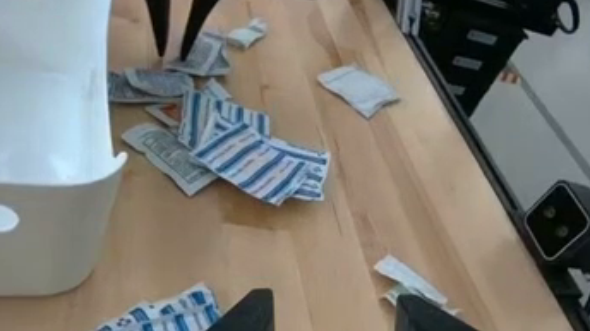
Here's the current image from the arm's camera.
Along the camera's left-right direction, which way would the blue-striped packet at (258, 168) have to move to get closer to the white packet at (357, 86): right or left?
1: right
2: left

1

A bar sliding in from the right side of the image would reach which one last, the white packet at (357, 86) or the blue-striped packet at (258, 168)?
1: the blue-striped packet
2: the white packet

1

Ranking the objects by how close they appear to the image's bottom edge, closest first, does the blue-striped packet at (258, 168) rank above the white packet at (357, 86)?
1: yes
2: no

1

